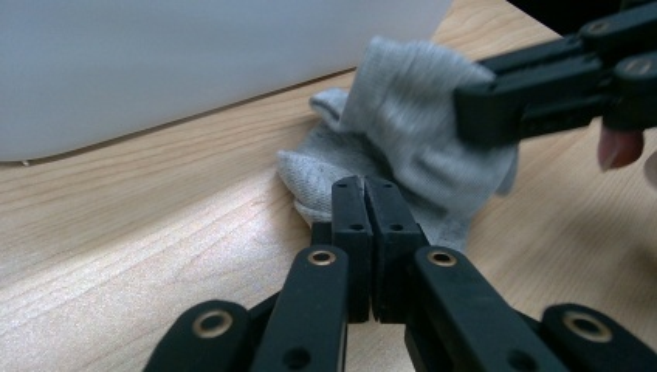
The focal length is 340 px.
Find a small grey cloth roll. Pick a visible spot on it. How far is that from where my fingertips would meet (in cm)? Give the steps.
Where the fingertips would meet: at (357, 208), depth ≈ 11.4 cm
Small grey cloth roll: at (385, 134), depth ≈ 13.0 cm
Ahead = object depth - fingertip depth = 13.0 - 11.4 = 1.6 cm
Right of the fingertips ≈ 1.2 cm
Down from the fingertips ≈ -2.8 cm
Total distance = √(ahead² + right² + down²) = √(1.6² + 1.2² + (-2.8)²) = 3.4 cm
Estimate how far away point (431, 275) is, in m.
0.065
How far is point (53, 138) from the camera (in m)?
0.118
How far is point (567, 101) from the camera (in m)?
0.102
